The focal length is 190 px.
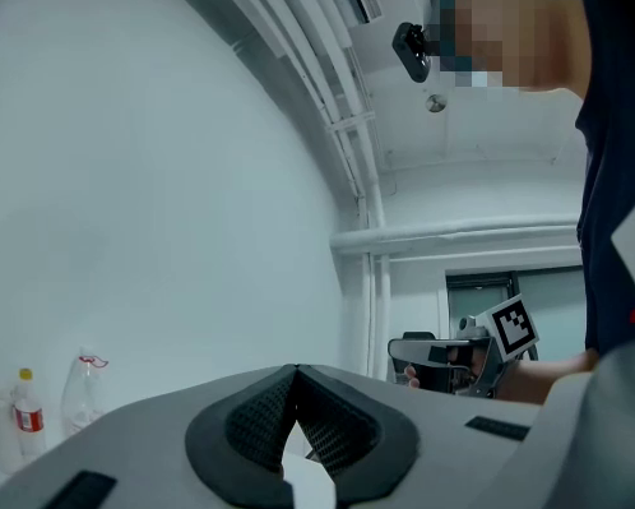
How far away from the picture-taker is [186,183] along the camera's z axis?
61.1cm

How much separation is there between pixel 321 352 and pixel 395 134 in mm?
2686

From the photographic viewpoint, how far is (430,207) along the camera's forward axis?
6.938ft

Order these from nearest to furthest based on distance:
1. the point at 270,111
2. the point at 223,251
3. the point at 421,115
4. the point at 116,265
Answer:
the point at 116,265 < the point at 223,251 < the point at 270,111 < the point at 421,115

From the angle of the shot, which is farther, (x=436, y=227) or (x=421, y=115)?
(x=421, y=115)

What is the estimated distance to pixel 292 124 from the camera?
60.33 inches

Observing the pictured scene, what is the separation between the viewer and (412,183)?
230.6cm

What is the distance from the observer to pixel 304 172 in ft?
5.369

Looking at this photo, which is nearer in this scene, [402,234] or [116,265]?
[116,265]

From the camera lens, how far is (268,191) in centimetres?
111.8

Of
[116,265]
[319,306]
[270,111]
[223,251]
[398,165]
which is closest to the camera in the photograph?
[116,265]

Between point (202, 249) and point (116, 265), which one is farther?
point (202, 249)

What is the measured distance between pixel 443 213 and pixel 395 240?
78.8 cm

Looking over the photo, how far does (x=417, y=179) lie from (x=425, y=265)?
111.1 centimetres

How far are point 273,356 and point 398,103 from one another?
2.752 metres

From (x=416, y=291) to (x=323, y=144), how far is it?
2.043 m

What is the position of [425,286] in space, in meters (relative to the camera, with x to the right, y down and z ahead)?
(1.217, 0.341, 2.028)

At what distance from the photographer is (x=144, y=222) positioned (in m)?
0.456

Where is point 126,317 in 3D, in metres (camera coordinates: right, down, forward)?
(-0.527, 0.166, 0.367)

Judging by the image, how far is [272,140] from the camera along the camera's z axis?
1.206 metres

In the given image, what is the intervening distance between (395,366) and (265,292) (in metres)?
1.563

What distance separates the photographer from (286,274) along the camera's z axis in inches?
47.36

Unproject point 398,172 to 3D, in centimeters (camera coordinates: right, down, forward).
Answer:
(109.0, -109.5, 243.4)
